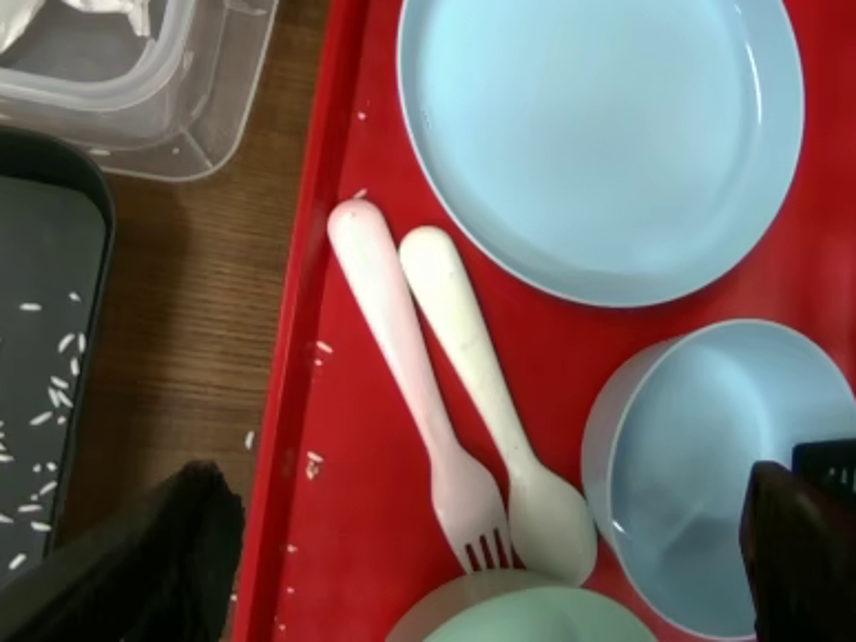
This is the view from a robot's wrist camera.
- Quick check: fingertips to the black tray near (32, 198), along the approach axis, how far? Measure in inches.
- 6.0 inches.
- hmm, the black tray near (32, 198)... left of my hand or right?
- My answer: left.
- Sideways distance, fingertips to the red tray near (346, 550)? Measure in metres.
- About 0.053 metres left.
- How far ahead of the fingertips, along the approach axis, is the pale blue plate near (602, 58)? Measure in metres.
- About 0.243 metres, forward only.
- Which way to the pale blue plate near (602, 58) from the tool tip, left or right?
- Right.
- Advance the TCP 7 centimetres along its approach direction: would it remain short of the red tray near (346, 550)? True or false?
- True
